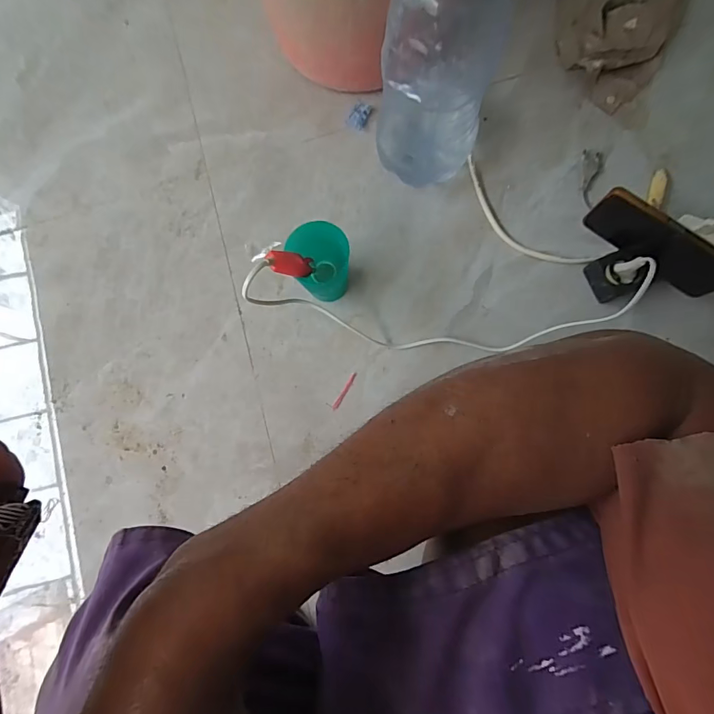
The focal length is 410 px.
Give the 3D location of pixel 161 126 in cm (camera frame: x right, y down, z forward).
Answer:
(-30.8, -36.1, 63.8)

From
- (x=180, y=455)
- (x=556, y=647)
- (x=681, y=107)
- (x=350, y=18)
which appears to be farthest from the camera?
(x=681, y=107)

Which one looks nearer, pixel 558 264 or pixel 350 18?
pixel 350 18

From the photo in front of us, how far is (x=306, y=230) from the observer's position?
1.605 feet

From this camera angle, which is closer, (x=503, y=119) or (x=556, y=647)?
(x=556, y=647)

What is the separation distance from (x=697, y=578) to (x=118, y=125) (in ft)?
2.728

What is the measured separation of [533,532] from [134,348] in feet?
1.922

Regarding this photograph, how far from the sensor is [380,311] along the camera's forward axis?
0.584 meters

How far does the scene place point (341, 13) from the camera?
49.3 cm

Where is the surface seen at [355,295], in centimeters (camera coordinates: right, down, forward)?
(-0.4, -8.8, 58.7)

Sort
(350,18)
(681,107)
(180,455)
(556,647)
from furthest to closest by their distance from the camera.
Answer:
(681,107) → (180,455) → (350,18) → (556,647)

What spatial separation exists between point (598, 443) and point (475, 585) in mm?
77

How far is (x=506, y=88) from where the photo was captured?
615mm

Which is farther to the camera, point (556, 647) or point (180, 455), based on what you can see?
point (180, 455)

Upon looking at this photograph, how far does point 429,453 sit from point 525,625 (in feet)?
0.255

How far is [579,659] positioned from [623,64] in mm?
743

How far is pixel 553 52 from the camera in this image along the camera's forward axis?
0.614m

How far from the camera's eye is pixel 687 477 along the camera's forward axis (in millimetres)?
154

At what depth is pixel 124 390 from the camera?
58.4cm

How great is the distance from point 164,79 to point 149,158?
0.439 feet

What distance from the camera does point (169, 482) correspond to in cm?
56.4

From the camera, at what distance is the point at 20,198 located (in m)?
0.628

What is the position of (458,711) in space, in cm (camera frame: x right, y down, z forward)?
(3.9, 13.9, 15.9)
